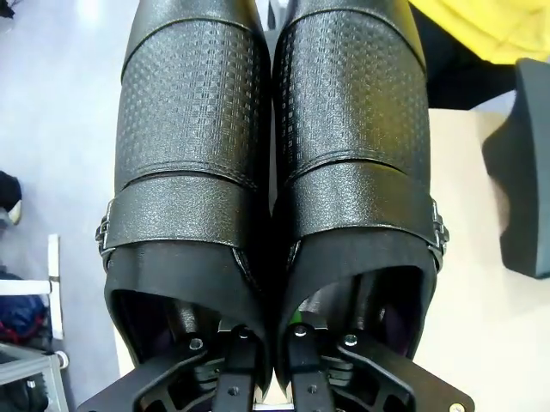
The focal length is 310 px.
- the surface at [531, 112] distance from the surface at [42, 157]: 1.944 m
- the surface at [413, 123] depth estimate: 0.115 m
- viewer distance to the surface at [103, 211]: 1.308 m
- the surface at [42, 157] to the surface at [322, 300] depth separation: 1.249 m
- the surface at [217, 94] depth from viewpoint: 0.114 m
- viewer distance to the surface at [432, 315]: 0.310 m
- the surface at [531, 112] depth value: 0.240 m
